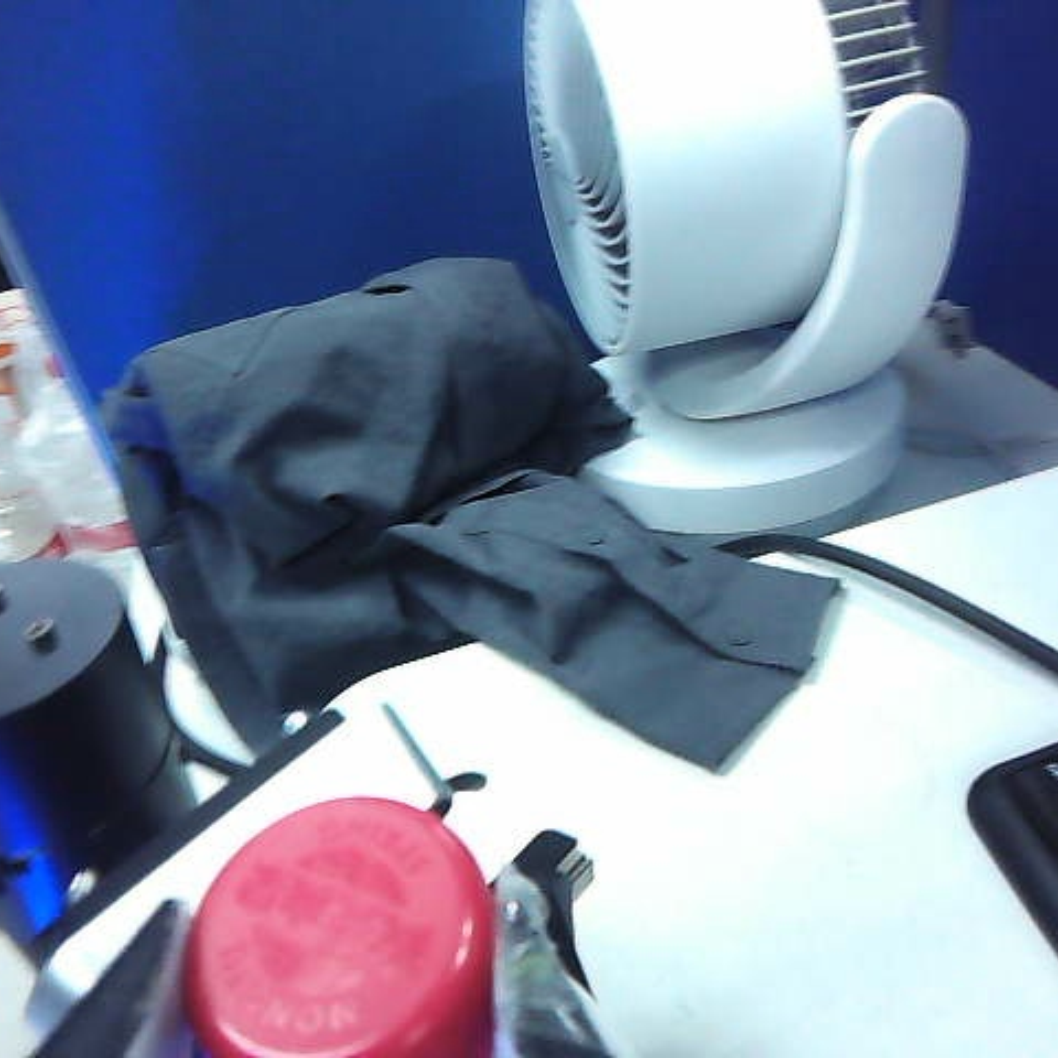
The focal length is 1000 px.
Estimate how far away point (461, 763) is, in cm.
41.0
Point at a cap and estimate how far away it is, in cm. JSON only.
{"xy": [342, 926], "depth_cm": 9.1}
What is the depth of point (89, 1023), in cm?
7.8
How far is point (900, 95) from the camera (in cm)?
43.4
